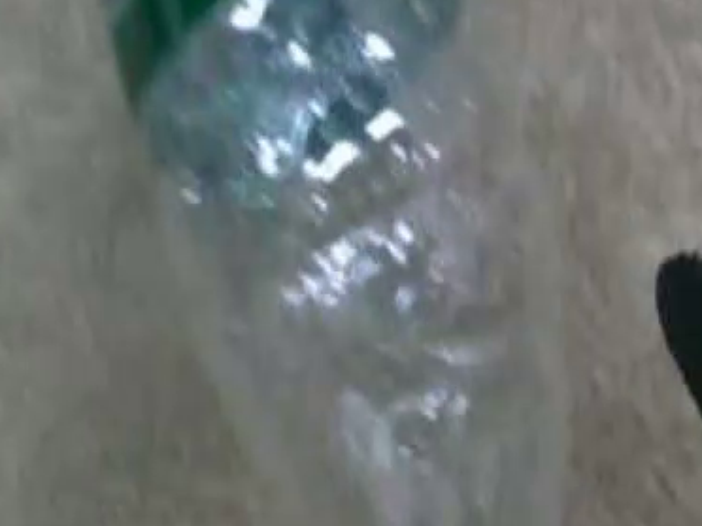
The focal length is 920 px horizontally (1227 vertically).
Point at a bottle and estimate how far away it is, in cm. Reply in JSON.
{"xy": [359, 229], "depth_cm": 12.9}
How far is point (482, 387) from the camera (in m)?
0.13
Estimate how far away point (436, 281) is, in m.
0.13
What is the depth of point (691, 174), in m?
0.17
